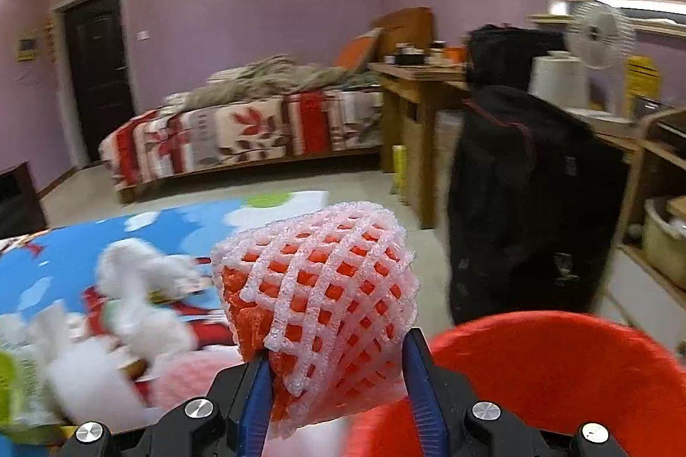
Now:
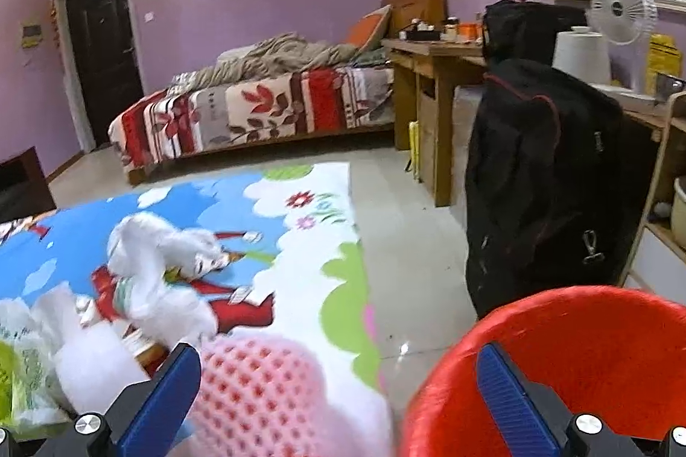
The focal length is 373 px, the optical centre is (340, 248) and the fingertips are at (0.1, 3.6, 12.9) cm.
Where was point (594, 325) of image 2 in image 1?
[540, 347]
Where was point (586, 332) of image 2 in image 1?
[532, 353]
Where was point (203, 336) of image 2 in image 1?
[180, 352]
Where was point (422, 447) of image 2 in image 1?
[363, 452]
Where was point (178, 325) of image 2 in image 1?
[160, 343]
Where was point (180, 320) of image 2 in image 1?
[162, 338]
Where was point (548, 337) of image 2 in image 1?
[494, 359]
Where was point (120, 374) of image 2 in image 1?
[107, 383]
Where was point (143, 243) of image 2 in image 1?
[128, 268]
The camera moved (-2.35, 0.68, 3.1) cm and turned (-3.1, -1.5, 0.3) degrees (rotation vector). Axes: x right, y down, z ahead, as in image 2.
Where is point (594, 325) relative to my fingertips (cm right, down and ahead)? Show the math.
Same point in image 1: (540, 347)
Lens distortion: too large to triangulate
Depth by eye ≈ 22.6 cm
Right of the camera ≈ 19.0 cm
Down from the camera ≈ 5.8 cm
Offset = (right, down, depth) - fingertips = (19.0, 5.8, 22.6) - (0.1, 3.6, 12.9) = (18.9, 2.2, 9.7) cm
Between the fingers? no
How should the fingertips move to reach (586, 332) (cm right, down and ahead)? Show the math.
Same point in image 1: (532, 353)
Lens distortion: too large to triangulate
Depth by eye ≈ 23.0 cm
Right of the camera ≈ 18.5 cm
Down from the camera ≈ 6.3 cm
Offset = (right, down, depth) - fingertips = (18.5, 6.3, 23.0) - (0.1, 3.6, 12.9) = (18.4, 2.7, 10.1) cm
Between the fingers? no
